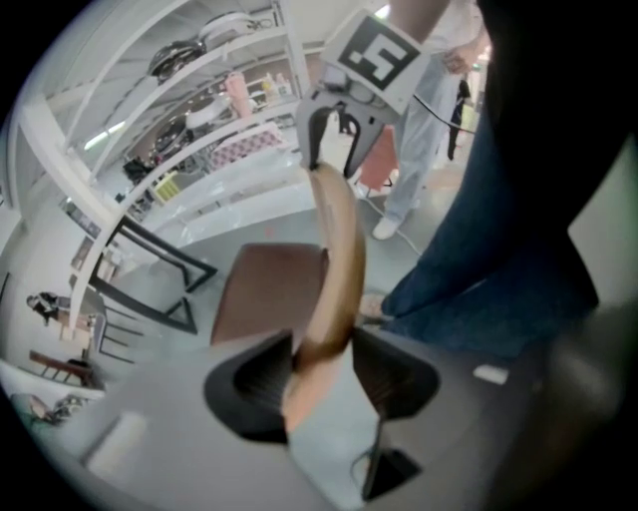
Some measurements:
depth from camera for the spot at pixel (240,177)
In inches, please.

In camera coordinates, the spot at pixel (240,177) has a depth of 37.3 inches.

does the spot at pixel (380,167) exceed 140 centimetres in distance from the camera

no

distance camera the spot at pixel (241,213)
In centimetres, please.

The spot at pixel (241,213) sits 148.3 centimetres from the camera.

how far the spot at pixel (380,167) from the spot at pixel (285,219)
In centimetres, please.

The 3D distance between the spot at pixel (380,167) and the spot at pixel (285,219) comes to 83.1 centimetres.

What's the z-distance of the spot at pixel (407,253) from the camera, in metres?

From the lens, the spot at pixel (407,253) is about 0.840 metres away.

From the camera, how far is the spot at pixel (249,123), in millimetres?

The spot at pixel (249,123) appears at a camera distance of 591 millimetres.

